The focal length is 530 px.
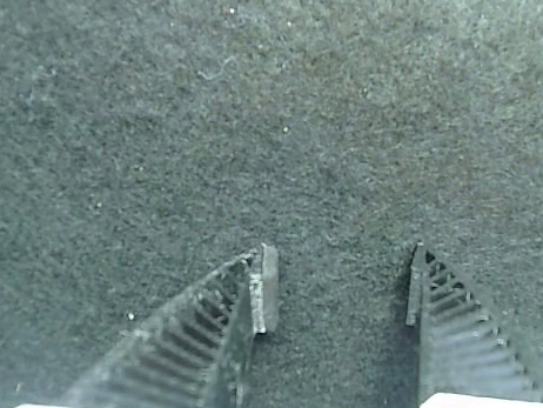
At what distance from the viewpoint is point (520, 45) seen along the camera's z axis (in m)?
0.132

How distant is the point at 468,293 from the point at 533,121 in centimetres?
5.0

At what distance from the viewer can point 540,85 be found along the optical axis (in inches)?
5.26

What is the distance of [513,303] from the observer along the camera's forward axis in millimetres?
143

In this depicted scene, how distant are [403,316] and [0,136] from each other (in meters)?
0.114

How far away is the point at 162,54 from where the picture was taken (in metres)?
0.135

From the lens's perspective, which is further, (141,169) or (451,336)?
(141,169)

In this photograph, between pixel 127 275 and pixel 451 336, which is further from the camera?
pixel 127 275

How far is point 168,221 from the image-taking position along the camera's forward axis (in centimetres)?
14.0

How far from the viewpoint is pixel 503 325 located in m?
0.111

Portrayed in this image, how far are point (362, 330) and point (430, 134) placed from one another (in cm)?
5.6

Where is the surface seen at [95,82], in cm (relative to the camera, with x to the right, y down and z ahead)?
(-4.4, -3.0, 13.6)

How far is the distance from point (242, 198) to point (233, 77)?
3.1 centimetres

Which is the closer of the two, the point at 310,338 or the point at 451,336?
the point at 451,336

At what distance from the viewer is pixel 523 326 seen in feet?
0.472

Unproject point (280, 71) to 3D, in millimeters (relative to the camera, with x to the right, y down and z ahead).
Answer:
(2, -34, 134)

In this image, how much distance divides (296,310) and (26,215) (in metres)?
0.073

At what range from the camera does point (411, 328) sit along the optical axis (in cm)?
14.4

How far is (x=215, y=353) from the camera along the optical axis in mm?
111

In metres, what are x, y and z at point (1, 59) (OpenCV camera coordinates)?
(-0.066, -0.036, 0.136)

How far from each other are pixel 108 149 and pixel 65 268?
33 millimetres
